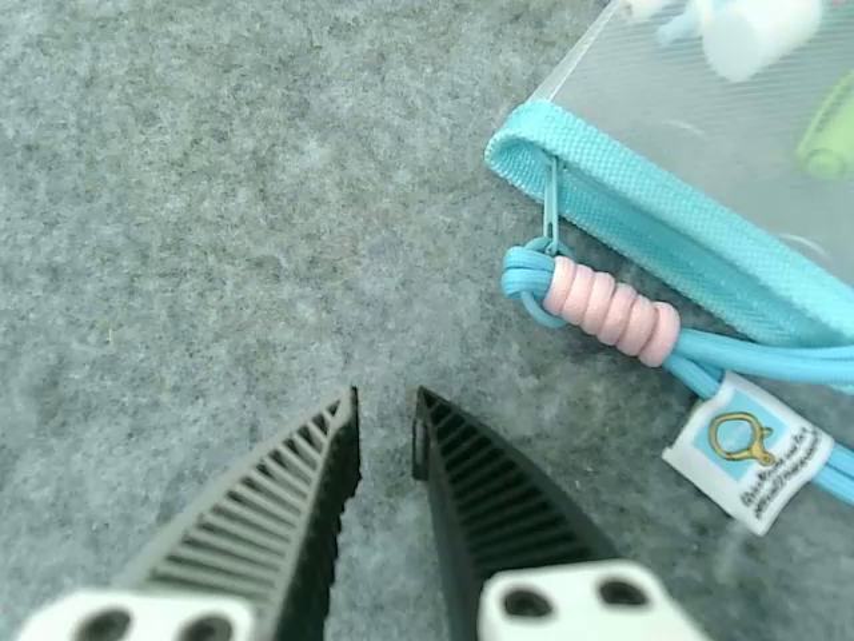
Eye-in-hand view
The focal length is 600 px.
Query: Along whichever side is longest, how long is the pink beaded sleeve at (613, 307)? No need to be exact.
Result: 3 centimetres
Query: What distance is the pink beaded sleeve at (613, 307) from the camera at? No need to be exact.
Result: 14 centimetres
